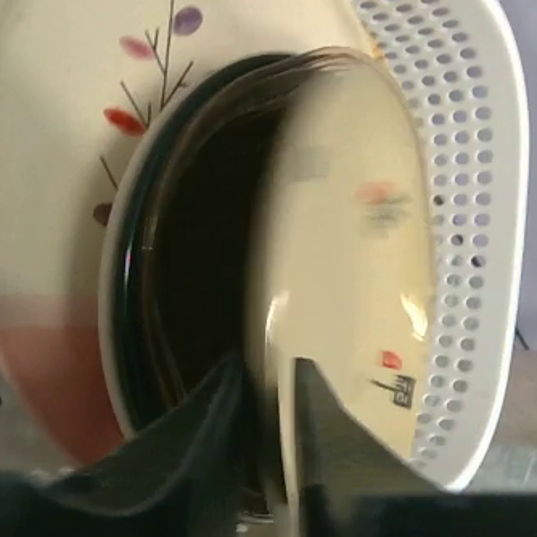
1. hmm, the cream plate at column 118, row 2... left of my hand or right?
left
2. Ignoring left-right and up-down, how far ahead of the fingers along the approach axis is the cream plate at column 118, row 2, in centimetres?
9.1
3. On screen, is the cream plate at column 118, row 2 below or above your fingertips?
above
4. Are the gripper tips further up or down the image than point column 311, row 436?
up
